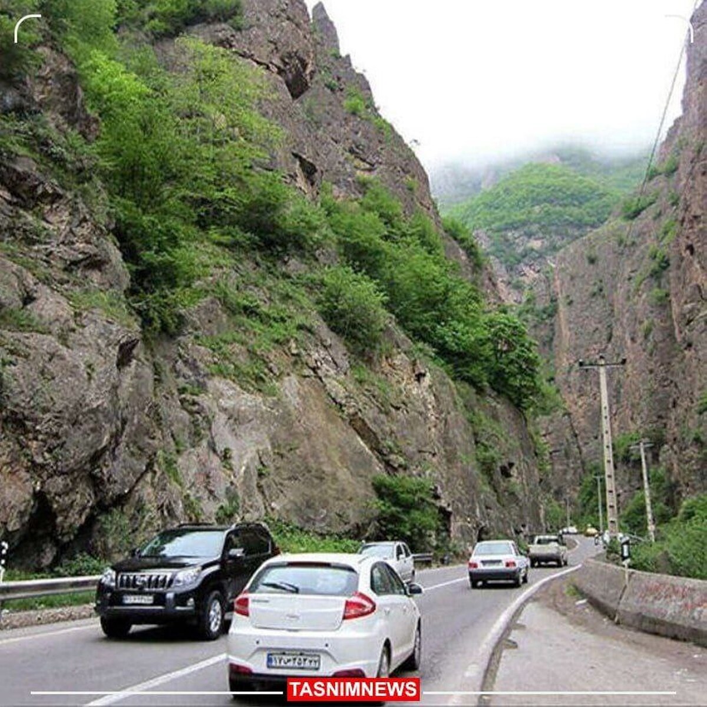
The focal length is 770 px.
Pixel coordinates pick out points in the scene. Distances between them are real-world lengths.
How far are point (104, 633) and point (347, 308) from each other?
2707 centimetres

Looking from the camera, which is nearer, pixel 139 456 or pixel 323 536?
pixel 139 456

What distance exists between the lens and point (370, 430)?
36062 mm

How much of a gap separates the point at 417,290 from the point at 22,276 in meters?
35.1

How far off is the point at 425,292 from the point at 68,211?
32.5 m

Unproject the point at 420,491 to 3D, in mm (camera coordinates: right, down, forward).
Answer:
(3089, 6300, 35125)

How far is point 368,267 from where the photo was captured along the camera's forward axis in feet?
164

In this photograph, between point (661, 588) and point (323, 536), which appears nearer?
point (661, 588)

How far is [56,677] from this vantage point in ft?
28.1

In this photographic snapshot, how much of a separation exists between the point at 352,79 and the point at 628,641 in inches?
2781

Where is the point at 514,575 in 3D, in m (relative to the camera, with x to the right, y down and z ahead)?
(5.27, 7.28, 25.11)

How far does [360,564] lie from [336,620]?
0.96 meters

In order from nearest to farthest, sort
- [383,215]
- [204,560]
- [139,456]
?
[204,560], [139,456], [383,215]

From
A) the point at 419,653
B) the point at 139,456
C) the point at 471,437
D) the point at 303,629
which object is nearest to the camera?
the point at 303,629

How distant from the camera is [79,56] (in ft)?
98.4

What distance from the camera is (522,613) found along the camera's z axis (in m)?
17.4

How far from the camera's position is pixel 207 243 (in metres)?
35.0

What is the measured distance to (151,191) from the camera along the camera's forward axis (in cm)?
2803

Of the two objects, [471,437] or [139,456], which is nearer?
[139,456]

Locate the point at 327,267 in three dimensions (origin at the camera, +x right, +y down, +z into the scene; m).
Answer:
(-1.41, -4.71, 42.19)

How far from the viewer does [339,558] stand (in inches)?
326

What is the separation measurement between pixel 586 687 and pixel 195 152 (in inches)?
1114

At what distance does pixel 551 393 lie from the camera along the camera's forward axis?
232 ft
